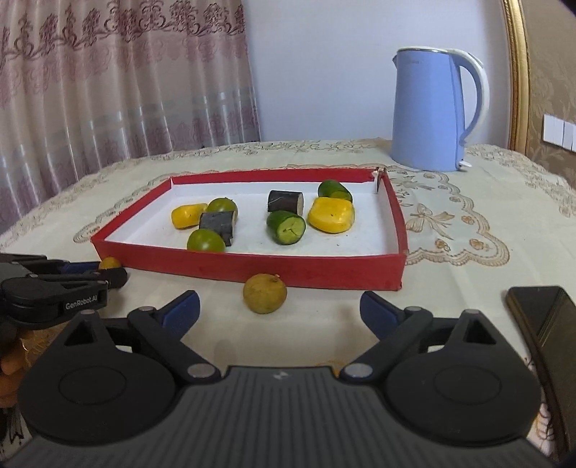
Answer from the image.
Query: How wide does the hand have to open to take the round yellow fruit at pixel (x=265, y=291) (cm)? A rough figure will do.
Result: 3cm
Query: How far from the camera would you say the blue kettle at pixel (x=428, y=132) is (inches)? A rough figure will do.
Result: 16in
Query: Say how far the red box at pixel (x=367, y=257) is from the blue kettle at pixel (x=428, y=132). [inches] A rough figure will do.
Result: 14in
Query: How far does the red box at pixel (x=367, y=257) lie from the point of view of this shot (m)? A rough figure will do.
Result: 0.18m
